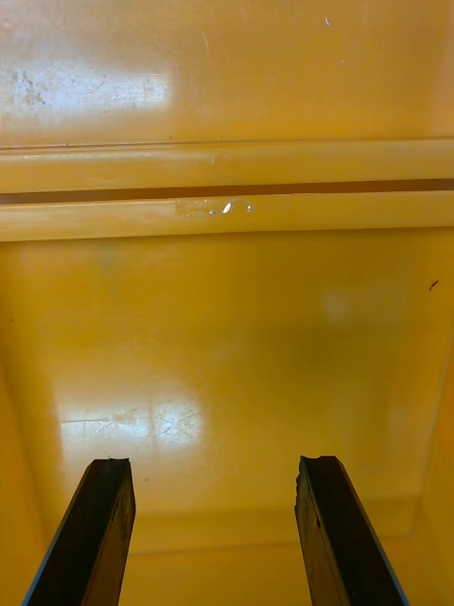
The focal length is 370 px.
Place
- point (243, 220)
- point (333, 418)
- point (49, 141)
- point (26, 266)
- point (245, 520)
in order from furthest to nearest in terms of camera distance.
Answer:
point (245, 520) → point (333, 418) → point (26, 266) → point (49, 141) → point (243, 220)

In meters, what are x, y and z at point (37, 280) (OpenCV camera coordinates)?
(-0.109, -0.008, 0.223)

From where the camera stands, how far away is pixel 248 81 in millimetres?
194

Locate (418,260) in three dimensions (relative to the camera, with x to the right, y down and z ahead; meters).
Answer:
(0.125, -0.020, 0.230)

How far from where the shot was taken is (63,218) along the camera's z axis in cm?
15.0

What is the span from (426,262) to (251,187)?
14.4 centimetres

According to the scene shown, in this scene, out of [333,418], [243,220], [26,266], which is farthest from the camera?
[333,418]

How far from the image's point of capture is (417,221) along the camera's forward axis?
0.158 m

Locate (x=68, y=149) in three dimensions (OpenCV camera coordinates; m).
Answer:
(-0.081, -0.079, 0.201)

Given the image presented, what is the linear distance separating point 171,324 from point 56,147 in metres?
0.120

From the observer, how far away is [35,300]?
0.227 metres

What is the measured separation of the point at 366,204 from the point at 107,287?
152 mm

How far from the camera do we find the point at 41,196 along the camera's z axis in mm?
149

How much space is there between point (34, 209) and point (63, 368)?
0.128 metres

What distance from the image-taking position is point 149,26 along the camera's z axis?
18.4 centimetres

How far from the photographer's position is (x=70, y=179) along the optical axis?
0.146 meters

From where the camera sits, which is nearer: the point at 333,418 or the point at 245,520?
the point at 333,418

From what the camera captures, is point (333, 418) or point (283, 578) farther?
point (283, 578)

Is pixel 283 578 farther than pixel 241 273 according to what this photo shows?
Yes

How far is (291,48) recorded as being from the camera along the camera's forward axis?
0.190m

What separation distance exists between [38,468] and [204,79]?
0.917 feet

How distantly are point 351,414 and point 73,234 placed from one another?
22.1 centimetres

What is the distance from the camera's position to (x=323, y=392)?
25.8 cm
